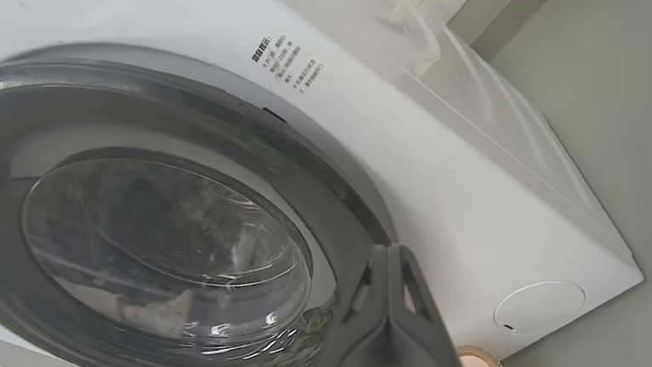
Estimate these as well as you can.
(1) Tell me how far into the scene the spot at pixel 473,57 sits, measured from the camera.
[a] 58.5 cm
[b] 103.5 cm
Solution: [a]
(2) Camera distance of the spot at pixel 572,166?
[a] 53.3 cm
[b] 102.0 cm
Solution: [a]
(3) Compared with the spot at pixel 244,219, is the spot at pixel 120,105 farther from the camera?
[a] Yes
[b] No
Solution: [b]
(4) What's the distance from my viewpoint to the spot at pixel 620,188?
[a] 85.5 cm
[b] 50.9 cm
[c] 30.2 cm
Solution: [b]
